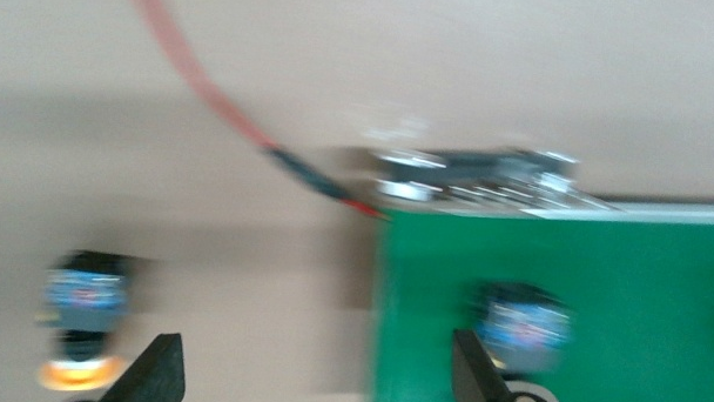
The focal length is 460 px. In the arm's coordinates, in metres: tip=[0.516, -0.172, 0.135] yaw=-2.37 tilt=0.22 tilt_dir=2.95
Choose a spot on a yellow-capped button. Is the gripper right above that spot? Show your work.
Yellow-capped button: at (82, 310)
Spot straight below the gripper: (305, 207)
Gap right in the image ≈ -0.136 m
Gap up in the image ≈ -0.046 m
Image right, in the arm's axes = (cos(yaw), sin(yaw)) = (cos(-2.37), sin(-2.37)) = (-0.717, -0.697)
Image up, in the arm's axes = (-sin(yaw), cos(yaw)) = (0.697, -0.717)
Move = gap right * image right + gap up * image up = -0.136 * (-0.717, -0.697) + (-0.046) * (0.697, -0.717) = (0.065, 0.128) m
Goal = tip + move = (0.516, -0.172) + (0.065, 0.128) = (0.581, -0.044) m
Distance to move = sqrt(0.065^2 + 0.128^2) = 0.144 m
Lined up (within 0.02 m)? 0.144 >= 0.02, so no
